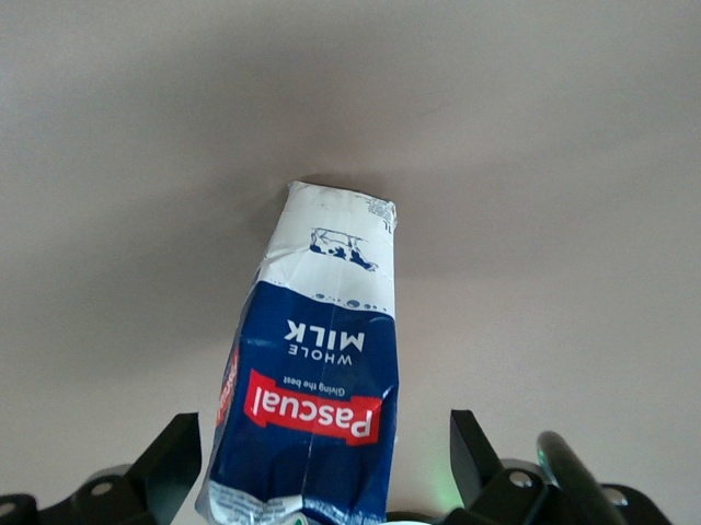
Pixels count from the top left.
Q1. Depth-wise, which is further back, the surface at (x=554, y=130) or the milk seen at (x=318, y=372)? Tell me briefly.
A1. the surface at (x=554, y=130)

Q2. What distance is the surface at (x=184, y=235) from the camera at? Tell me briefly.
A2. The surface at (x=184, y=235) sits about 12.4 in away.

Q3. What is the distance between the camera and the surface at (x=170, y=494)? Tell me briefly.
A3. It's roughly 4.9 in from the lens.

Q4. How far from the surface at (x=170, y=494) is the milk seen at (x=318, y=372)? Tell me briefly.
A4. About 2.7 in.

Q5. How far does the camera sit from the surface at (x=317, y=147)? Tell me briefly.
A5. The camera is 11.0 in from the surface at (x=317, y=147).

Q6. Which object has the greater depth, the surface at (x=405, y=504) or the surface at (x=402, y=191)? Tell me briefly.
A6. The surface at (x=405, y=504) is farther.

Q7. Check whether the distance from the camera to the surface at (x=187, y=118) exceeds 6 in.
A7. Yes

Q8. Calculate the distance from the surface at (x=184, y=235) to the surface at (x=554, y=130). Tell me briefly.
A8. The distance is about 10.6 in.

